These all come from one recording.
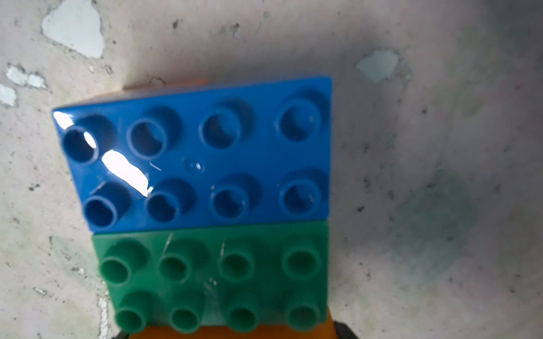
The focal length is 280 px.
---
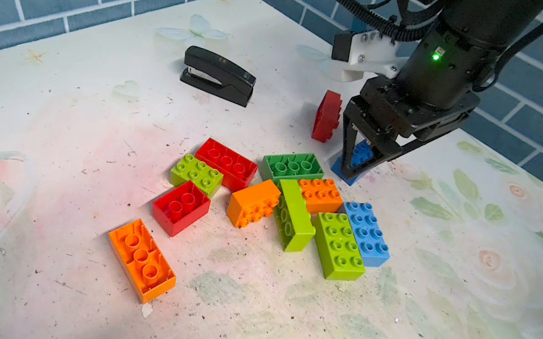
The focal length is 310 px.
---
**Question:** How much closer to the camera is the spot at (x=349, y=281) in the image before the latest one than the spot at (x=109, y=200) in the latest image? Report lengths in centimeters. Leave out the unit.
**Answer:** 15.8

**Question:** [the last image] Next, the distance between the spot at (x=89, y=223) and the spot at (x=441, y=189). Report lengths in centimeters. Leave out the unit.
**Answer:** 43.0

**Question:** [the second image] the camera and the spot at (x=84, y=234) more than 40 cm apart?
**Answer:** Nope.

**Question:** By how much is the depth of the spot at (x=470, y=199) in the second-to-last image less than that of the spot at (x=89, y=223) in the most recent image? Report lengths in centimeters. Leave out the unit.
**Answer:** 14.5

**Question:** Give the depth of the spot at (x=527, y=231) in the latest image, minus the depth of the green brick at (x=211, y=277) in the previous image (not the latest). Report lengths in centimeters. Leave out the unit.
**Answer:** 37.3

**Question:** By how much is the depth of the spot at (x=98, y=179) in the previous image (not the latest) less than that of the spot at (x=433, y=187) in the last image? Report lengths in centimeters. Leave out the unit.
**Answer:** 38.5

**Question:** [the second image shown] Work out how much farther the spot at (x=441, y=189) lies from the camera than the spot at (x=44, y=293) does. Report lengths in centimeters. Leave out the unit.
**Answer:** 24.2

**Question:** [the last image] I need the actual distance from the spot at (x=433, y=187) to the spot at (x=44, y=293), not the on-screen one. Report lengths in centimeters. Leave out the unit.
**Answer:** 46.0

